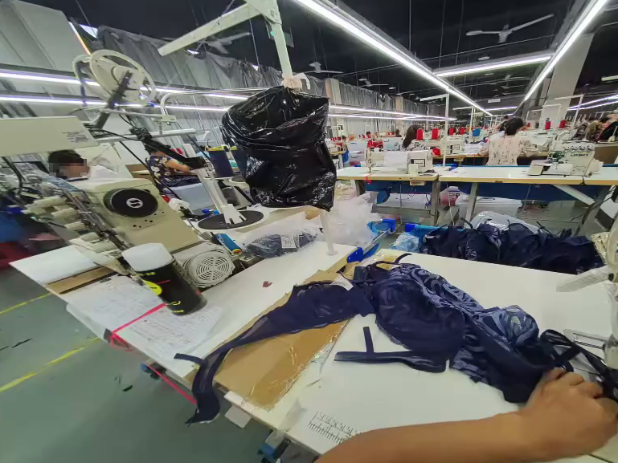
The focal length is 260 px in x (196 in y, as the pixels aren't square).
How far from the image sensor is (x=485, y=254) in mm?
646

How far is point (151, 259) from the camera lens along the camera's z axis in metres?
0.55

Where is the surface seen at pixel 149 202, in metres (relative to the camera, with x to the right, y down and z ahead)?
(-0.301, -0.072, 0.588)

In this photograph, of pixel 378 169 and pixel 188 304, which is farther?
pixel 378 169

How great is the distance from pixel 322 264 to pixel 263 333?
0.988 feet

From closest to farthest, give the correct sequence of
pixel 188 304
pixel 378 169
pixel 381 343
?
pixel 381 343 → pixel 188 304 → pixel 378 169

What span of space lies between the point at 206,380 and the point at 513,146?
3.50 metres

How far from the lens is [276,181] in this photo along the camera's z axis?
531 millimetres

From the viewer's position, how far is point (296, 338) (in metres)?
0.43

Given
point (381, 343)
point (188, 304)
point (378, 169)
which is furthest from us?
point (378, 169)

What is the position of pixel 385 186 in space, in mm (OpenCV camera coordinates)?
(706, -547, 2272)

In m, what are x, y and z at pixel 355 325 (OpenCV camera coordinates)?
(0.082, 0.220, 0.426)

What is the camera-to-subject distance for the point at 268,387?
1.184 ft

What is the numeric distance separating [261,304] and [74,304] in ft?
1.62

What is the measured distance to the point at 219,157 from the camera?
0.87 m

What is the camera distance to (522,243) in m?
0.61

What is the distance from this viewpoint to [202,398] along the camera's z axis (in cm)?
41.2

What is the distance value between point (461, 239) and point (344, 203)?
16.24 inches

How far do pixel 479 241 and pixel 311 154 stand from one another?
1.878 feet

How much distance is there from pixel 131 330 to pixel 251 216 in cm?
40.1

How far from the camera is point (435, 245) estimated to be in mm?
784

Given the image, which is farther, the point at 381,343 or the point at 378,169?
the point at 378,169
